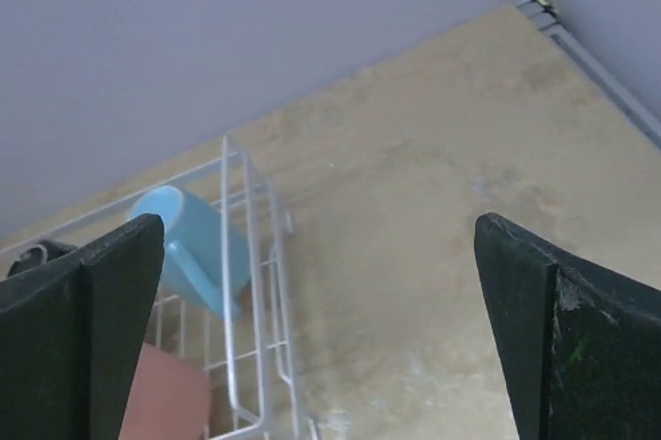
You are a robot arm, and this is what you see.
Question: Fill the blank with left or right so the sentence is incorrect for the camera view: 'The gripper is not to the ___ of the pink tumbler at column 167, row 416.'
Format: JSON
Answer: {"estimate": "right"}

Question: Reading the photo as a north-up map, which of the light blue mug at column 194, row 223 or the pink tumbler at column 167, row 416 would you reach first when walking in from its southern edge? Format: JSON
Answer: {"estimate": "the pink tumbler"}

